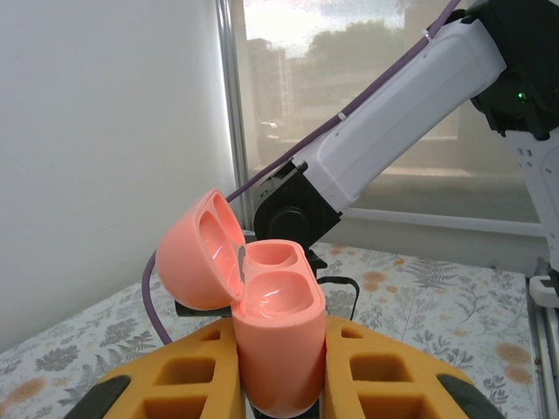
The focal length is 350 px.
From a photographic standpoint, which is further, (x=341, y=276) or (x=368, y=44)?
(x=368, y=44)

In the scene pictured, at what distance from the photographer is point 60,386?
0.468 metres

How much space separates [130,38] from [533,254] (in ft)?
3.207

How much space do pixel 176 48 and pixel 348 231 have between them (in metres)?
0.643

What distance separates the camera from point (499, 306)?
557 mm

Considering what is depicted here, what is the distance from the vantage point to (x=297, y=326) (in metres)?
0.070

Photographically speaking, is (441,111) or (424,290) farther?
(424,290)

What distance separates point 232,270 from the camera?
8.6cm

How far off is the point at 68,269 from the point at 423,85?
0.684m

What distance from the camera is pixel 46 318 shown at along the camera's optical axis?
63.5 cm

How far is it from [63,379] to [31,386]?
0.128 feet

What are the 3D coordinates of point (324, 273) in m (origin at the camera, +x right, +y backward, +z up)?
(0.101, -0.715, -0.133)

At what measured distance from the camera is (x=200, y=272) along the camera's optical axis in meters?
0.075

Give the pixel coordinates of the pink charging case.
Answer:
[278, 350]

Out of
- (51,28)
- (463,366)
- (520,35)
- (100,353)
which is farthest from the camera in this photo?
(51,28)

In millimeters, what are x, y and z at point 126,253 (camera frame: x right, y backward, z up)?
(-334, -766, -98)

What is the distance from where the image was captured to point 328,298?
62.2 cm

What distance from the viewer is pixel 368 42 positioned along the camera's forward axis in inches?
30.54
